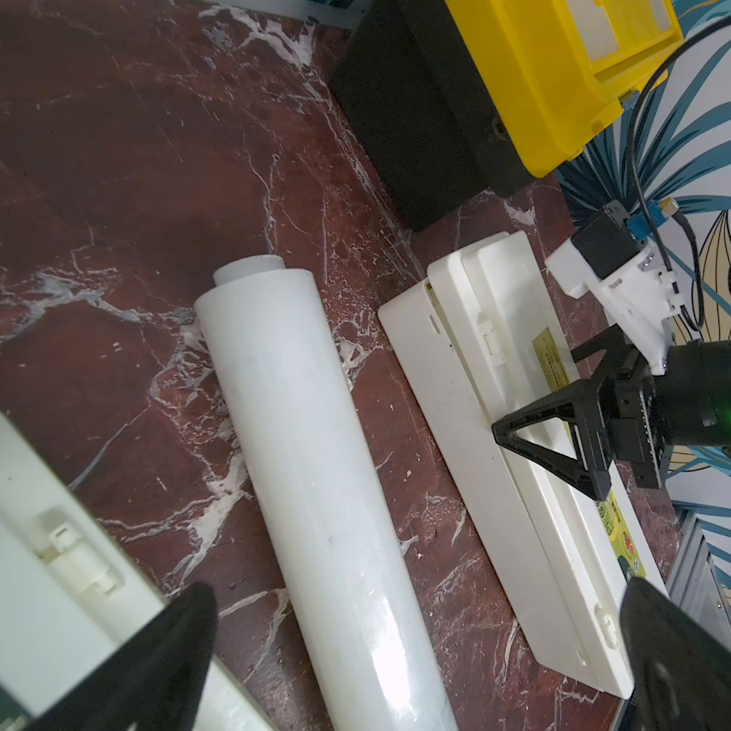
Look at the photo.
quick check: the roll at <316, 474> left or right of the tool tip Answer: Left, no doubt.
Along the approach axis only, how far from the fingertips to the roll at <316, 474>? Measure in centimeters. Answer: Roughly 10.7 centimeters ahead of the tips.
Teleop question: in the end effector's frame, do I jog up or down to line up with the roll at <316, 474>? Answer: You'd move down.
